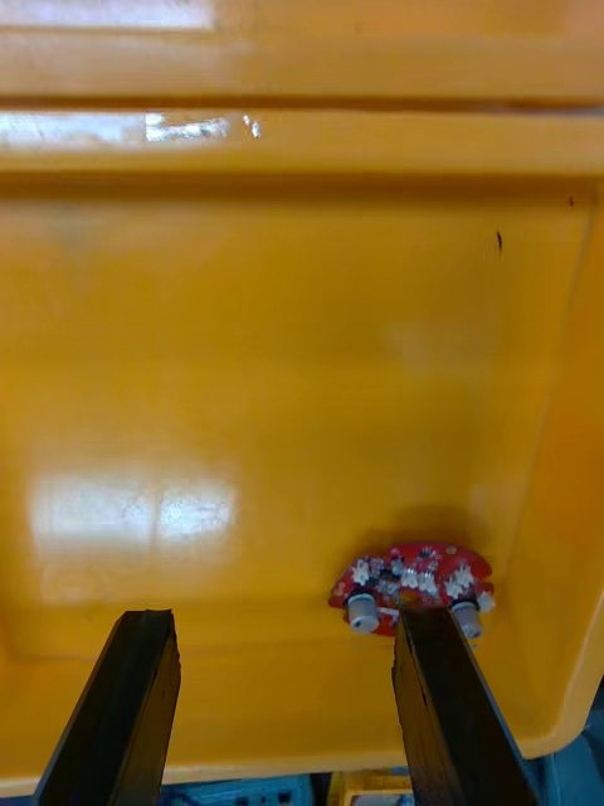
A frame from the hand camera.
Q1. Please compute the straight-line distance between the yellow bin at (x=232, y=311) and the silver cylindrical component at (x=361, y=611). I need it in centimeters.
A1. 18.0 centimeters

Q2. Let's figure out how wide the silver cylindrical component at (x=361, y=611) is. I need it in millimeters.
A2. 16 millimeters

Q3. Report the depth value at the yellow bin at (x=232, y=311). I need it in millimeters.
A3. 220 millimeters

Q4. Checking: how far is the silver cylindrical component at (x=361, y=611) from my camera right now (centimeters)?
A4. 27.5 centimeters

